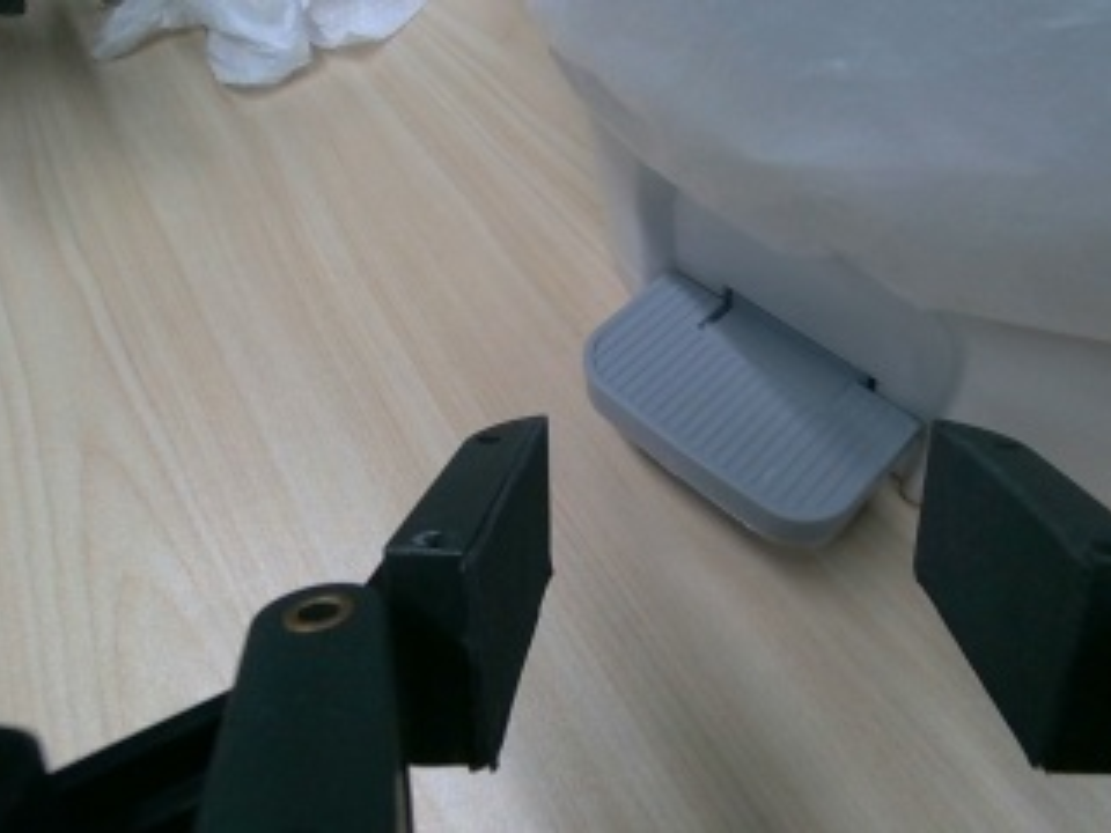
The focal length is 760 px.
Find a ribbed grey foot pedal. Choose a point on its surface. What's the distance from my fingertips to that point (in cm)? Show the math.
Where the fingertips would meet: pixel (720, 474), depth ≈ 11.2 cm
Ribbed grey foot pedal: pixel (741, 407), depth ≈ 15.6 cm
Forward = object depth - fingertip depth = 15.6 - 11.2 = 4.4 cm
Right of the fingertips ≈ 0.8 cm
Down from the fingertips ≈ -1.0 cm
Total distance = √(forward² + right² + down²) = √(4.4² + 0.8² + (-1.0)²) = 4.6 cm
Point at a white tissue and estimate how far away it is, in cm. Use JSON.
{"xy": [265, 32], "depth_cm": 26.3}
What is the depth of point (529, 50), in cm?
27.1
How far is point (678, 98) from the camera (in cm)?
10.0
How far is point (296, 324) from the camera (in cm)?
20.9
